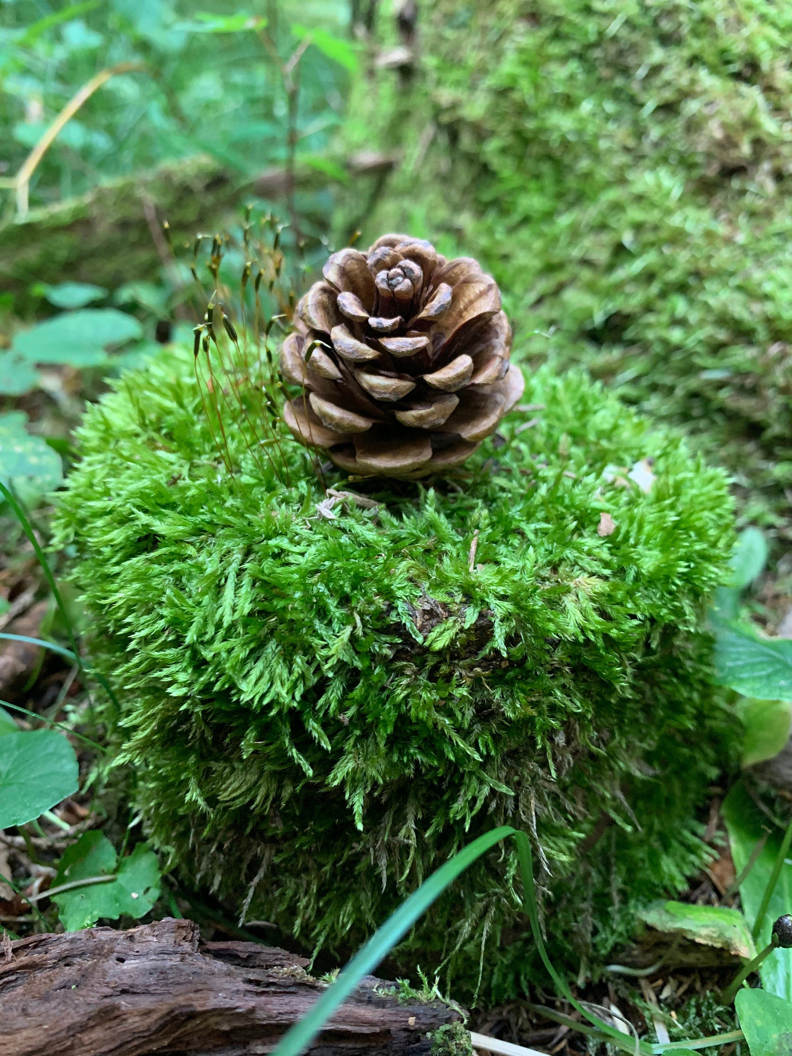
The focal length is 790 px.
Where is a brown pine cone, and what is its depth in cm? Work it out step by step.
Position in the image: (399, 359)
Endpoints: (353, 471), (444, 258)
Size in pixels = √((444 − 353)² + (471 − 258)²) = 232 px
Actual size ≈ 5.4 cm
Depth = focal length × actual size ÷ size in pixels = 790 × 5.4 ÷ 232 = 18.4 cm
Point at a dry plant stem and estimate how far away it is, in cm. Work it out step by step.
Position in the image: (60, 125)
Endpoints: (17, 214), (119, 62)
Size in pixels = √((119 − 17)² + (214 − 62)²) = 183 px
Actual size ≈ 7.7 cm
Depth = focal length × actual size ÷ size in pixels = 790 × 7.7 ÷ 183 = 33.2 cm
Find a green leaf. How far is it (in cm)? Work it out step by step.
Position in the image: (77, 337)
Endpoints: (13, 350), (140, 325)
Size in pixels = √((140 − 13)² + (350 − 325)²) = 129 px
Actual size ≈ 5.0 cm
Depth = focal length × actual size ÷ size in pixels = 790 × 5.0 ÷ 129 = 30.6 cm
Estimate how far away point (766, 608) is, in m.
0.243
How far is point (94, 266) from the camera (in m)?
0.378
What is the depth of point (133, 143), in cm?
46.3
